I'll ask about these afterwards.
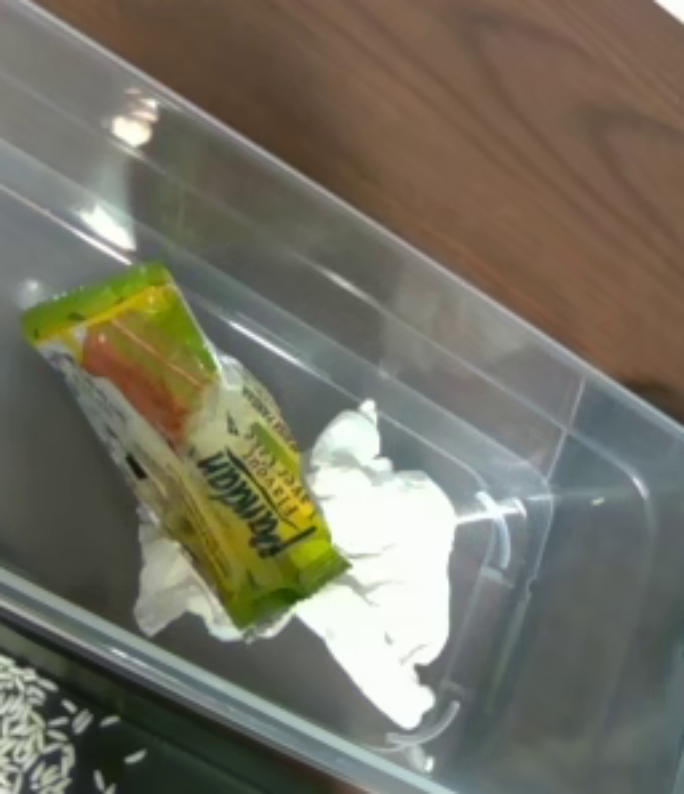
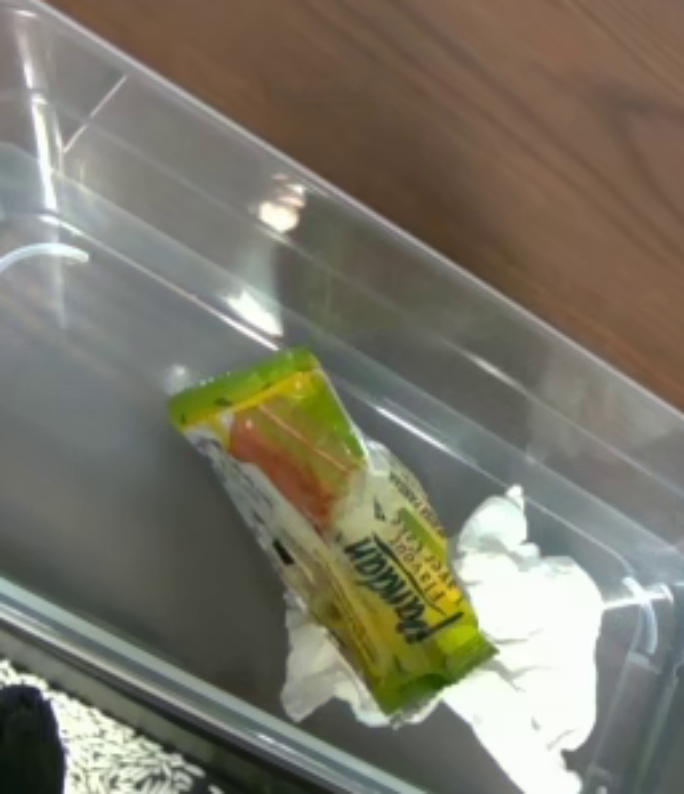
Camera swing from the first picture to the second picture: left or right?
left
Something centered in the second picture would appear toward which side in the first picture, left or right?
left
